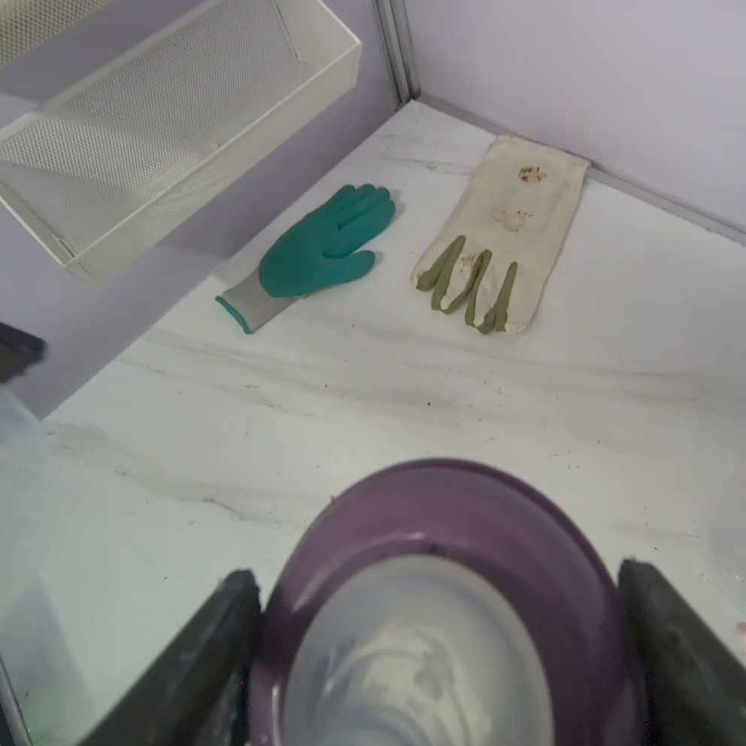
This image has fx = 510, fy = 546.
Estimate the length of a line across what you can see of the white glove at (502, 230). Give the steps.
Physical size ≈ 13.3 cm
Edge pixels: (456, 207), (556, 257)
Size in the image = √((556 - 456)² + (257 - 207)²) = 112 px
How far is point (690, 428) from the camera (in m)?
0.431
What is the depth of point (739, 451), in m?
0.415
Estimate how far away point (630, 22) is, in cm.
48.5
